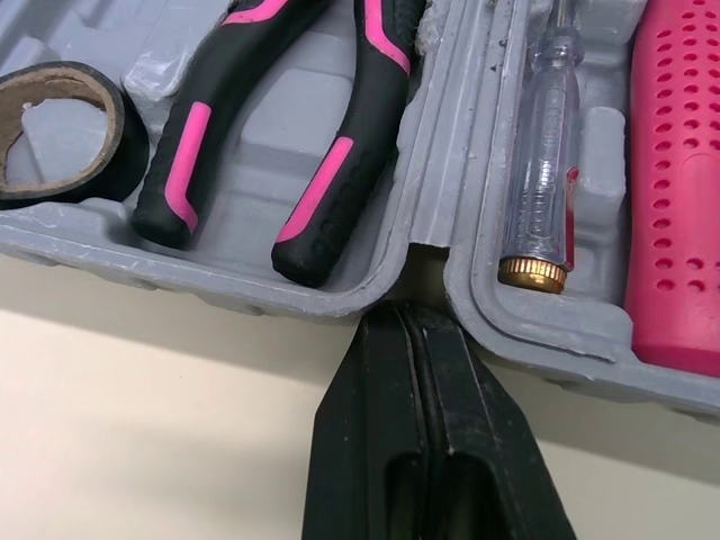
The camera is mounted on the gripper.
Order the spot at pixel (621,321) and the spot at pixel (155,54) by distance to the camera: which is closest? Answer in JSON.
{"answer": "spot at pixel (621,321)"}

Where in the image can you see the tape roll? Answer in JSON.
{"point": [56, 128]}

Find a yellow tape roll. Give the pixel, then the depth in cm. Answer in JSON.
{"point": null, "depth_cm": null}

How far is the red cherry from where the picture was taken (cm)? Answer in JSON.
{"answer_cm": null}

